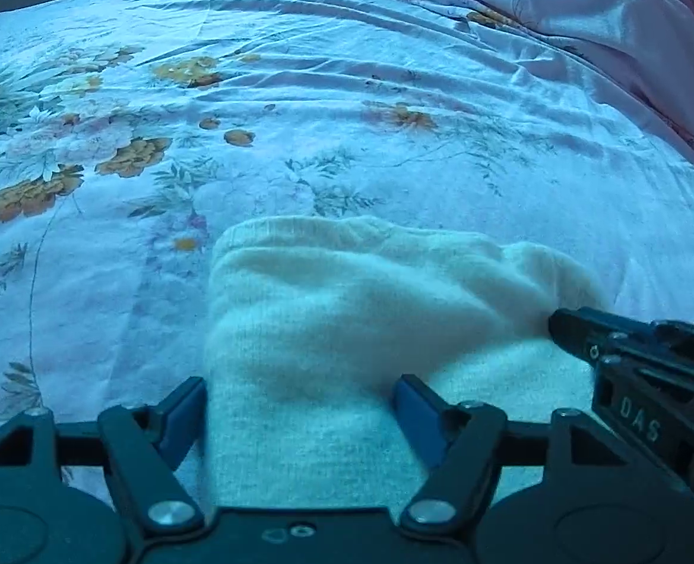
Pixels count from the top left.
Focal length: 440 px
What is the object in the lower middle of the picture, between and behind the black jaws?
It is a pale, cream-coloured piece of folded cloth, possibly a garment.
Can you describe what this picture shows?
A black gripper is positioned at a folded, cream-coloured piece of fabric lying on a wrinkled sheet printed with flowers.
Tell me the distance from the camera to the cream knit garment located at [345, 306]. A rough figure will do. Answer in a sentence.
Looking through the camera, the cream knit garment located at [345, 306] is about 15 cm away.
How do the floral bedsheet located at [256, 57] and pixel [610, 301] compare, which is closer to the camera? Answer in a sentence.
Comparing the floral bedsheet located at [256, 57] with pixel [610, 301], the nearer to the camera is pixel [610, 301].
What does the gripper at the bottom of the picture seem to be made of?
Black plastic with metal fasteners
